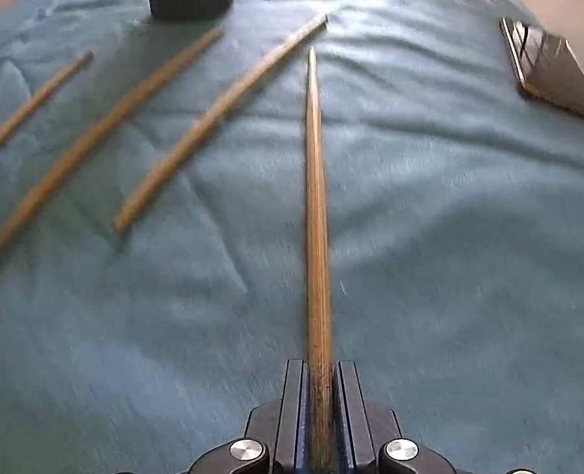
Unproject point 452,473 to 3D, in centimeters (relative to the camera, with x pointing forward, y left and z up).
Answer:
(6.4, -3.2, -4.7)

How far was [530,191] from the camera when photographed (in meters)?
0.183

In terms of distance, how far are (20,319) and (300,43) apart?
0.246m

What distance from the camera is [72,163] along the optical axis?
18.6 cm

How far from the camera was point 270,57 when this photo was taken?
9.74 inches

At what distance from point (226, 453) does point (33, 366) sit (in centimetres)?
10.1

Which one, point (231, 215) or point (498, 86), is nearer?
point (231, 215)

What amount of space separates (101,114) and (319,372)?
0.196 m

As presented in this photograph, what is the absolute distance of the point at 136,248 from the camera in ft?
0.514

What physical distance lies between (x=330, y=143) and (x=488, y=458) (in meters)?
0.158

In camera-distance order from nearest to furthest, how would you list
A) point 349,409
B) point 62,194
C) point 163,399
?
point 349,409 → point 163,399 → point 62,194

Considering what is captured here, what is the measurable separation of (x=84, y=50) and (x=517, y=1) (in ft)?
1.693

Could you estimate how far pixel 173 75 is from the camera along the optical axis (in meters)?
0.237

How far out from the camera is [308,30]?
27.3 centimetres

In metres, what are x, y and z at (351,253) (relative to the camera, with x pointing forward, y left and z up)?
(0.157, -0.024, -0.007)

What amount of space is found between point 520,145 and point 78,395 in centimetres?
25.7

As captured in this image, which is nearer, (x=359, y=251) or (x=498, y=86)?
(x=359, y=251)

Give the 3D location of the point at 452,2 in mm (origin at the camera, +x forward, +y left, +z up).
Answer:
(354, -169, 261)

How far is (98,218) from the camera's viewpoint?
166 mm

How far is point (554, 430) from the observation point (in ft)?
0.370

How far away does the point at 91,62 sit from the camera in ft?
0.840

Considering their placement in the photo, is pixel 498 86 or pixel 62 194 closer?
pixel 62 194

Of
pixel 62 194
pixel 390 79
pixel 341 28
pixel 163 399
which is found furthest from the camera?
pixel 341 28
